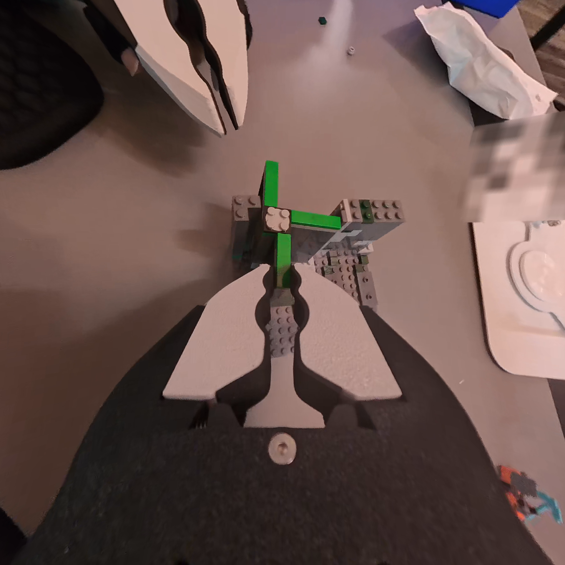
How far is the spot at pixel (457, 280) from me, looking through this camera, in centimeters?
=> 25.7 cm.
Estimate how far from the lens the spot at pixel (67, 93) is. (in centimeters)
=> Its depth is about 18.4 cm.
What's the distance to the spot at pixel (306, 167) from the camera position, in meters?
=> Roughly 0.244 m.
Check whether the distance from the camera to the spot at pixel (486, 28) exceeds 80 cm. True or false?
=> False.
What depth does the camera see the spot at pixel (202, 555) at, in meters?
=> Around 0.037 m.
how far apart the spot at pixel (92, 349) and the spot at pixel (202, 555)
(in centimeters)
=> Somewhere around 17.1 cm.
